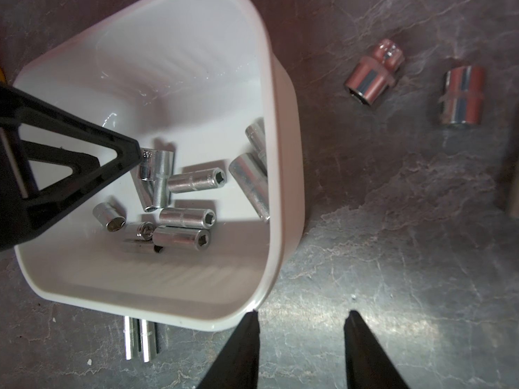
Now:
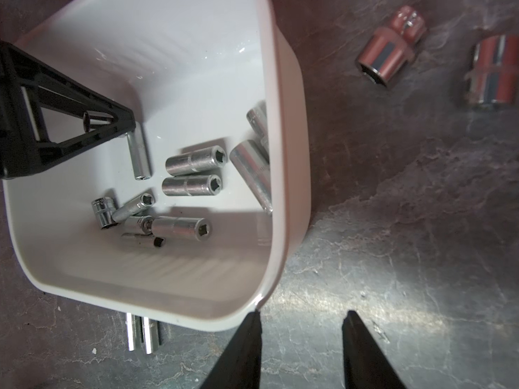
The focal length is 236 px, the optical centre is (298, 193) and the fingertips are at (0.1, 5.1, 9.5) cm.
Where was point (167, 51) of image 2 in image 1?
[171, 71]
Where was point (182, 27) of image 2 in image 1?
[188, 50]
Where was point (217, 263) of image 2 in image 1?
[216, 270]
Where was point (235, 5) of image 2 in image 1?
[236, 31]
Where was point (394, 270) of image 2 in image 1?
[381, 274]
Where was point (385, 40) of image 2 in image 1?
[369, 68]
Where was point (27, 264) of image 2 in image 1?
[29, 273]
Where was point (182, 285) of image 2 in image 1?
[181, 290]
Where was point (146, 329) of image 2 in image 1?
[144, 337]
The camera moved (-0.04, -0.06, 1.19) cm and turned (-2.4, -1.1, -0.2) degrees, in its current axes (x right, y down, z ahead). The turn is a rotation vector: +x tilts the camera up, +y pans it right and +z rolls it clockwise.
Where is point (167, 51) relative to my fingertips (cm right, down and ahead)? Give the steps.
Match in image 1: (171, 71)
Lens distortion: small
Without the rotation = (171, 71) rotated by (2.4, 1.1, 0.2) degrees = (174, 59)
Parallax in y = 59 - 51 = 8 px, too small to triangulate
Estimated depth ≈ 16.8 cm
Right of the camera ≈ -9.4 cm
Down from the camera ≈ -9.5 cm
From the fingertips = (right, down, depth) - fingertips = (-9.4, -9.5, 16.8) - (0.1, 5.1, 9.5) = (-9.5, -14.6, 7.3) cm
Between the fingers? no
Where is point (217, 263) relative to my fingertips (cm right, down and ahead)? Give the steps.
Match in image 1: (216, 270)
Lens distortion: small
Without the rotation = (216, 270) rotated by (2.4, 1.1, 0.2) degrees = (222, 258)
Parallax in x = 222 - 217 = 5 px, too small to triangulate
Estimated depth ≈ 17.3 cm
Right of the camera ≈ -5.9 cm
Down from the camera ≈ 4.8 cm
From the fingertips = (right, down, depth) - fingertips = (-5.9, 4.8, 17.3) - (0.1, 5.1, 9.5) = (-6.0, -0.3, 7.8) cm
Between the fingers? no
